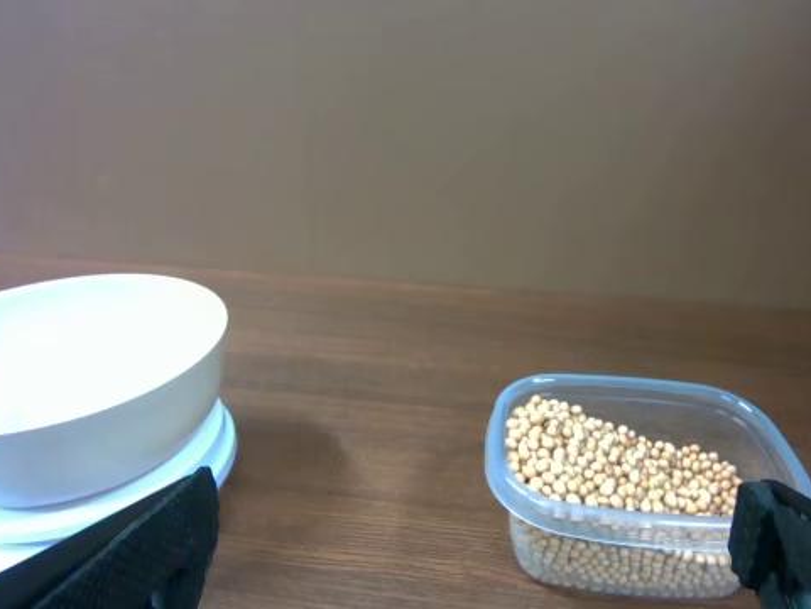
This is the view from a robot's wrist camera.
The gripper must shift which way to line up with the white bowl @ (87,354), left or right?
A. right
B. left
B
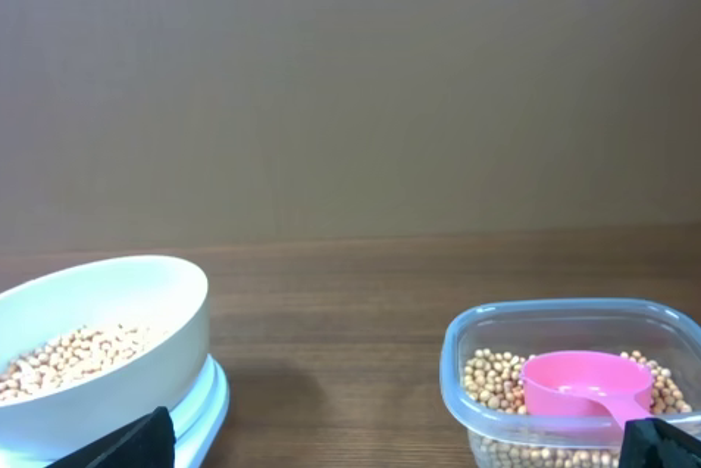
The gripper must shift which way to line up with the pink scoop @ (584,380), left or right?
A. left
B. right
B
